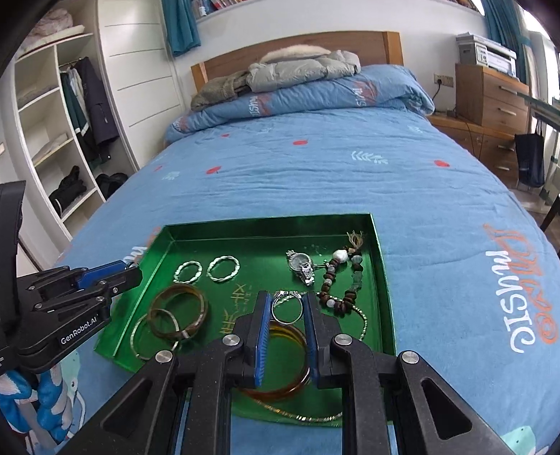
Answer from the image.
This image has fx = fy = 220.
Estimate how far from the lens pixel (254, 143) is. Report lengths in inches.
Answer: 26.9 in
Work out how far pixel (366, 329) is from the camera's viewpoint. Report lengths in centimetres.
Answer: 17.1 cm
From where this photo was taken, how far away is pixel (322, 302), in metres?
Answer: 0.201 m
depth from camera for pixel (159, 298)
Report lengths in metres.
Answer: 0.225 m
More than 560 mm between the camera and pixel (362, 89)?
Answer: yep
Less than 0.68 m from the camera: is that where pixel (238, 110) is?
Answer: nope
